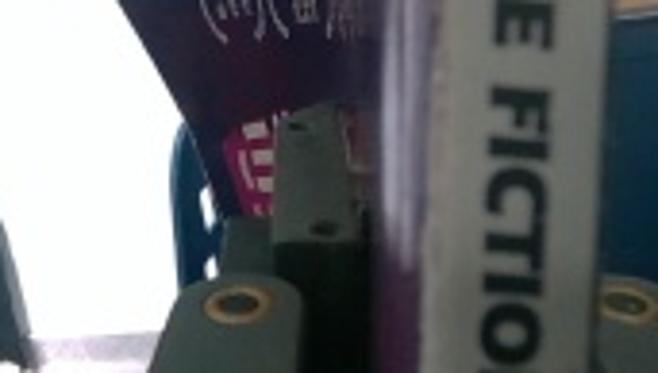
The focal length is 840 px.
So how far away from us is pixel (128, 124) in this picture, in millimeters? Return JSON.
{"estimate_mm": 1758}
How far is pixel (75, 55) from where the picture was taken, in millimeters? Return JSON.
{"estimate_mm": 1732}
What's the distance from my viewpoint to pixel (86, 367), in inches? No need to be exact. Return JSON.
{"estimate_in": 76}
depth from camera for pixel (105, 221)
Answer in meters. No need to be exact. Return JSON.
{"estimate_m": 1.84}
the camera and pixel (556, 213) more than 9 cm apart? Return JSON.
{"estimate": false}
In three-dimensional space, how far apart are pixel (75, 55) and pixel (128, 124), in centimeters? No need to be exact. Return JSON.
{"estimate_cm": 18}
